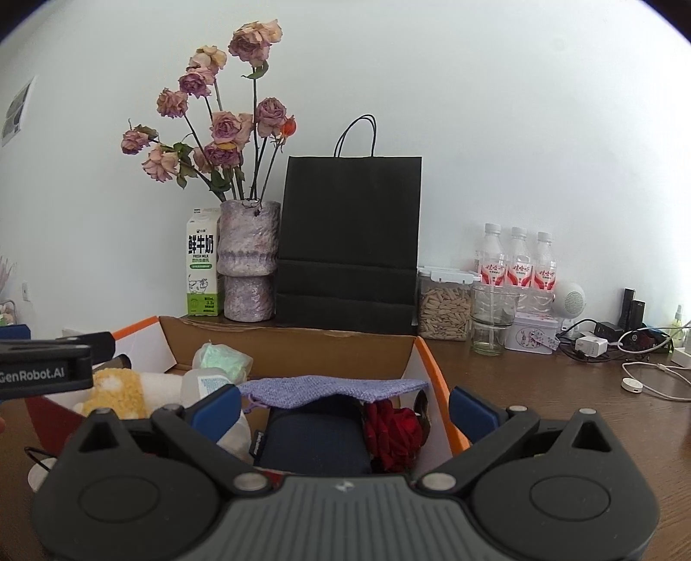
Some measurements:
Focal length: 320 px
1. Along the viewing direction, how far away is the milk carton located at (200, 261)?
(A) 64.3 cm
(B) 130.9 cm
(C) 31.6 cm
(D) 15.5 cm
A
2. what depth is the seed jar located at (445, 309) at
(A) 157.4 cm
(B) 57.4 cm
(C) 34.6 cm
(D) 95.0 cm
B
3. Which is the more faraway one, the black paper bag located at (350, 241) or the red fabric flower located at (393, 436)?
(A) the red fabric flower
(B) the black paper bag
B
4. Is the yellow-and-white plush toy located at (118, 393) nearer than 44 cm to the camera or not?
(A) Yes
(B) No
A
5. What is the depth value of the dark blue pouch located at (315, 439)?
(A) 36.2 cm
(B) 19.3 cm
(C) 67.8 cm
B
